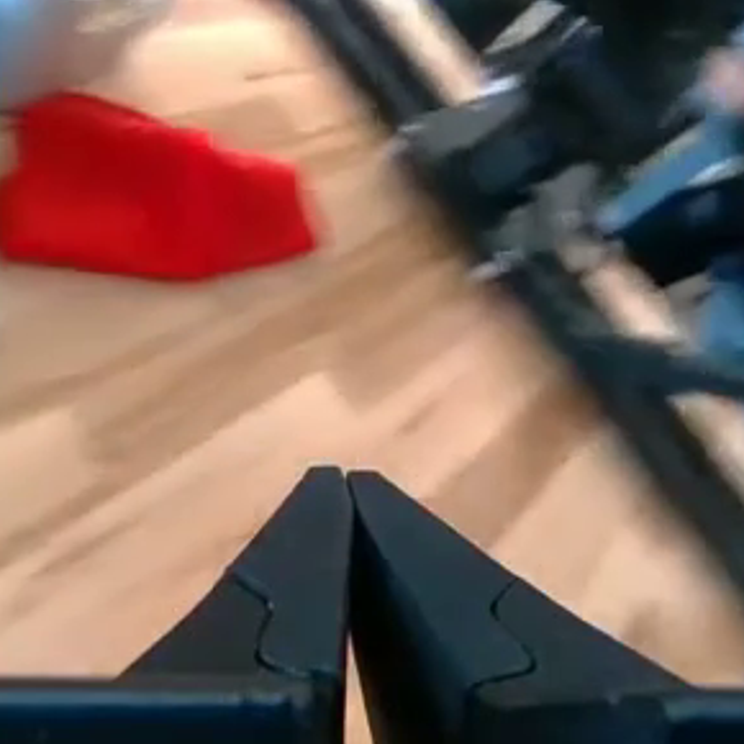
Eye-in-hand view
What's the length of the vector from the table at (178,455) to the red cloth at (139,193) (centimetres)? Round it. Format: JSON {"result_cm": 13}
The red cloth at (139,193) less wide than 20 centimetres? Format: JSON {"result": true}
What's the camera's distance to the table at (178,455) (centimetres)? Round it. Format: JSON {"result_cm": 37}
